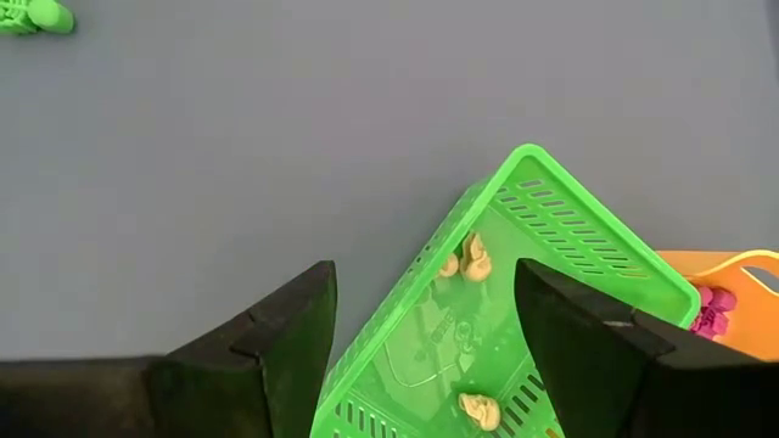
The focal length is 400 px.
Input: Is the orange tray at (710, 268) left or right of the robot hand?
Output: Confirmed: right.
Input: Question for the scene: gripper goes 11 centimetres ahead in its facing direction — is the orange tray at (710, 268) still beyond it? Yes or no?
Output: No.
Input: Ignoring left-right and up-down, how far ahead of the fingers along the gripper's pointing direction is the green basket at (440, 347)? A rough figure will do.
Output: Roughly 7 centimetres.
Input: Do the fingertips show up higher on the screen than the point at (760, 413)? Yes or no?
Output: Yes.
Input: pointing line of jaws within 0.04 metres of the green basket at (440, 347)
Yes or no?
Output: No.
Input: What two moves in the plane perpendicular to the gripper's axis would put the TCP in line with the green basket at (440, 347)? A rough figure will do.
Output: It's 2 centimetres to the right and 8 centimetres down in the gripper's frame.
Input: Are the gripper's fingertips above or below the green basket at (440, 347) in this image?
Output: In the image, the gripper's fingertips are above the green basket at (440, 347).
